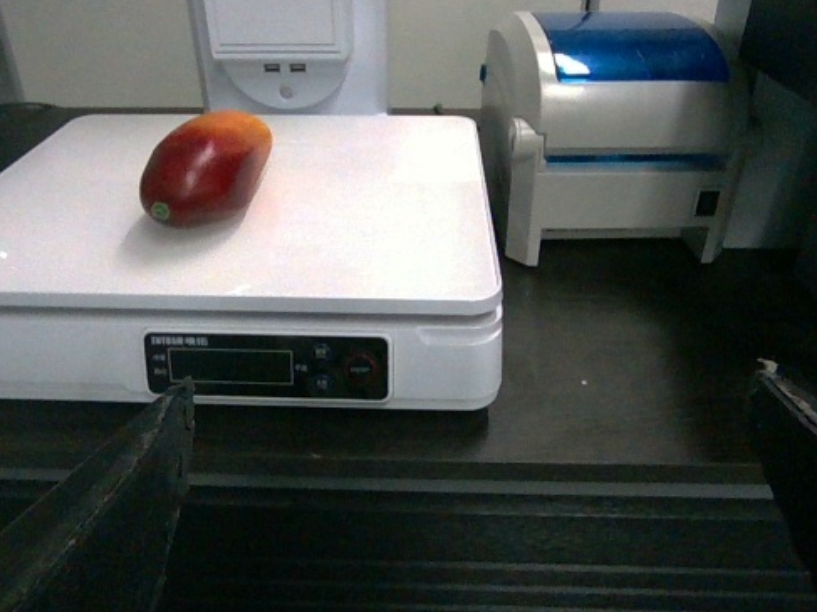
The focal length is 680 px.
### Because of the blue lid, which side of the frame is the safe lane, right or left?
left

### Suppose a coordinate system puts the blue lid at a higher x than the fruit at column 207, row 166. Toward which image side, left or right, does x increase?
right

